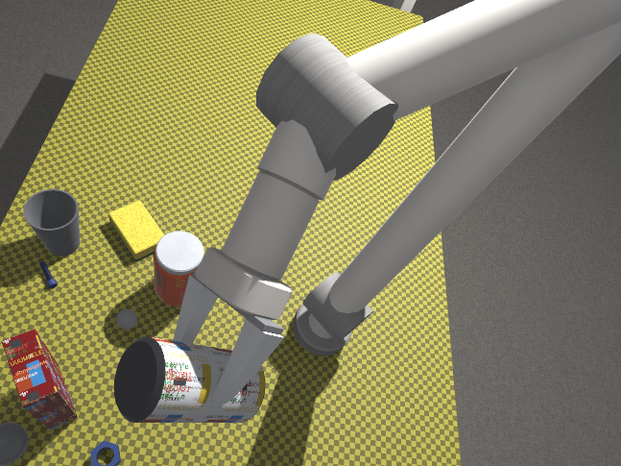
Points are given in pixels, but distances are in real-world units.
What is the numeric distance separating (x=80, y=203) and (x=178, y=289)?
0.299 m

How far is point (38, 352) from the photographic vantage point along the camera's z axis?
1.834ft

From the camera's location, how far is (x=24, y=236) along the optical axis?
0.805 meters

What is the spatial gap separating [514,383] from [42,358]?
6.115ft

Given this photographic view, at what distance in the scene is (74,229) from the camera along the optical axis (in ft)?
2.484

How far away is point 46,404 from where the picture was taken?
1.839 feet

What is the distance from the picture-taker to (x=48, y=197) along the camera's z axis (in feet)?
2.492

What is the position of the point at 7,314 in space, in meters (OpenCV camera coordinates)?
(-0.502, 0.135, 0.727)

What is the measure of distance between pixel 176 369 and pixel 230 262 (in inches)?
3.68

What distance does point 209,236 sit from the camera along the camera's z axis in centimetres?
91.1

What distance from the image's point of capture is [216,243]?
2.977ft

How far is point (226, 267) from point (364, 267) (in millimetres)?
339

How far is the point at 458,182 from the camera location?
542mm

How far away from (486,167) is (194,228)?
0.580 metres

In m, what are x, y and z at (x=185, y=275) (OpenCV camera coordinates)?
(-0.199, 0.068, 0.720)

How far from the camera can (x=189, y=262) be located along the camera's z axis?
0.716m

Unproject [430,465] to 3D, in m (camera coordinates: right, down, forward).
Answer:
(0.207, 0.402, 0.793)
